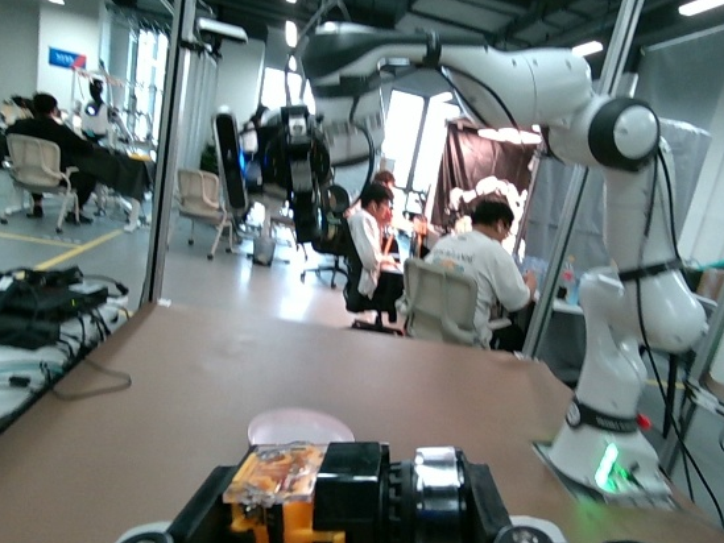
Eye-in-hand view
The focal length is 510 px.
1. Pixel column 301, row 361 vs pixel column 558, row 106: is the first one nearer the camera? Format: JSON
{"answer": false}
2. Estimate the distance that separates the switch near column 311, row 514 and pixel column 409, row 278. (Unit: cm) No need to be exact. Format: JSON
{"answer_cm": 261}
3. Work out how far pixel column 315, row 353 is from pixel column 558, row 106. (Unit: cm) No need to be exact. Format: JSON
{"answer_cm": 87}
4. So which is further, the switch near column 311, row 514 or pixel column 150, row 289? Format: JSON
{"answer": "pixel column 150, row 289"}
